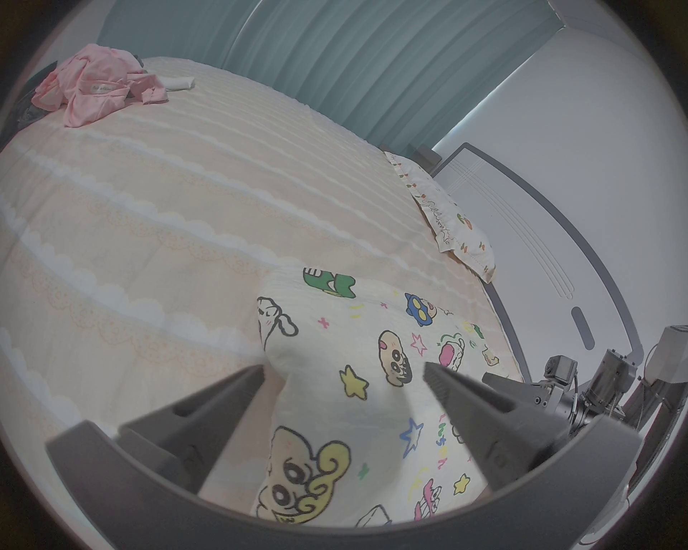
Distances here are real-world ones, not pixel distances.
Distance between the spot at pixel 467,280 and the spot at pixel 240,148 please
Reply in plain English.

Roughly 628mm.

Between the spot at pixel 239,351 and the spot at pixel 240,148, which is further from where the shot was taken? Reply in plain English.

The spot at pixel 240,148 is the farther one.

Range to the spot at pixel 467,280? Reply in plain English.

I'd say 499mm.

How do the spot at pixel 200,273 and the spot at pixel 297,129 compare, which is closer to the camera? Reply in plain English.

The spot at pixel 200,273 is closest.

